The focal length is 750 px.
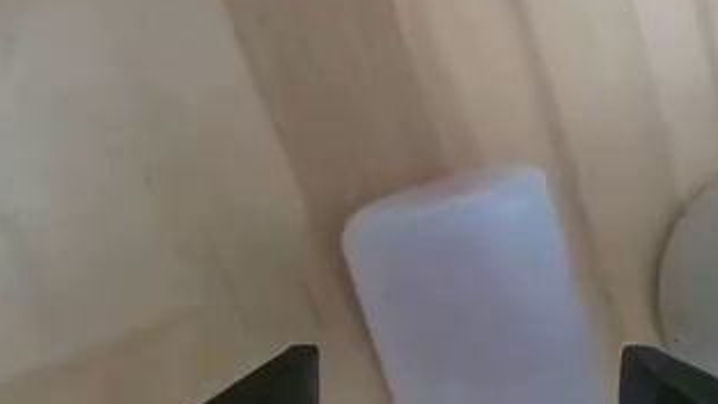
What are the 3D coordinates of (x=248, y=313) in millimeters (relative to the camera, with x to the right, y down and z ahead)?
(-18, 19, 126)

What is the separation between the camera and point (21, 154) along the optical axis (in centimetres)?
11.7

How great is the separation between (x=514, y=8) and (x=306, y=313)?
6.7 cm

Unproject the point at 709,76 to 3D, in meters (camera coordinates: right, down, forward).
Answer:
(0.071, -0.025, 0.146)

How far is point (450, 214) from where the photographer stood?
113 millimetres

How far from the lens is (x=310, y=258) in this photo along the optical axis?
0.129 m

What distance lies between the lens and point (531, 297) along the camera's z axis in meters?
0.117

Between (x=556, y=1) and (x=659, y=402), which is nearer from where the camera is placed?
(x=659, y=402)

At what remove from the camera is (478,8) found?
0.134 m

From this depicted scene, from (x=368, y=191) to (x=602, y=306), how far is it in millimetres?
53

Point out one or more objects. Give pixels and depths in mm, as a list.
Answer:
- small white roll (473, 324): 116 mm

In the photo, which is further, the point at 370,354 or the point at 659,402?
the point at 370,354

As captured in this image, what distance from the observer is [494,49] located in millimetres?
135

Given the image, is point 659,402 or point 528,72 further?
point 528,72

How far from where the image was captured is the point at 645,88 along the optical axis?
143 mm

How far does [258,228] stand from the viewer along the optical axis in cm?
12.7

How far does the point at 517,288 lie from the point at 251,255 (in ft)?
0.146

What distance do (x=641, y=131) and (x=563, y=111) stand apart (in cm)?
1.8
